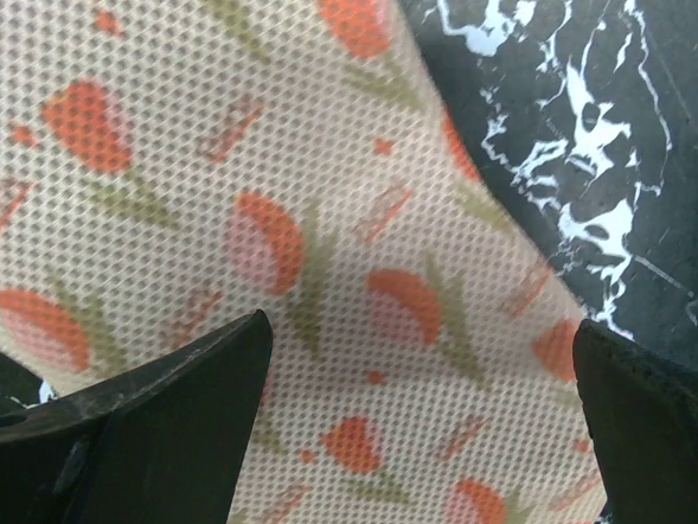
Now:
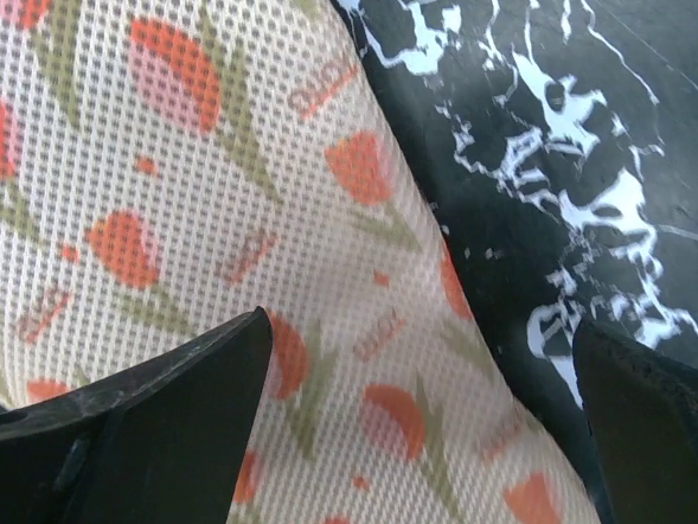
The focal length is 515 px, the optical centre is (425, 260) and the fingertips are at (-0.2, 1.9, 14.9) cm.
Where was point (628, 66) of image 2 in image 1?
[658, 111]
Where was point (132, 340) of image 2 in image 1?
[107, 235]
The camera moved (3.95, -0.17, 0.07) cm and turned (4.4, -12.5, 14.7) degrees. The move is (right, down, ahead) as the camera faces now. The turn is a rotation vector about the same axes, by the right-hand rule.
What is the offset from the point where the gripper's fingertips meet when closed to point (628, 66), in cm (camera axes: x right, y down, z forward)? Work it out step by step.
Match in image 1: (658, 111)
Lens distortion: small
With the camera's turn undone = (658, 111) rotated by (-4.4, 12.5, -14.7) degrees = (753, 63)
Parallax in x = 753 − 628 = 125 px
Pixels from centre = 753 − 425 = 328 px
Depth = (focal length × move right − pixels from centre × move ahead) / parallax = (515 × 3.95 − 328 × 0.07) / 125 = (2034.25 − 22.96) / 125 = 2011.29 / 125 = 16.1 cm
Right of the camera = (x − centre x) × depth / focal length = (628 − 425) × 16.1 / 515 = 6.3 cm
Down from the camera = (y − centre y) × depth / focal length = (66 − 260) × 16.1 / 515 = -6.1 cm
Offset = (right, down, depth) − fingertips = (6.3, -6.1, 16.1) − (-0.2, 1.9, 14.9) = (6.5, -8.0, 1.2) cm
Is that point where the fingertips would close? no
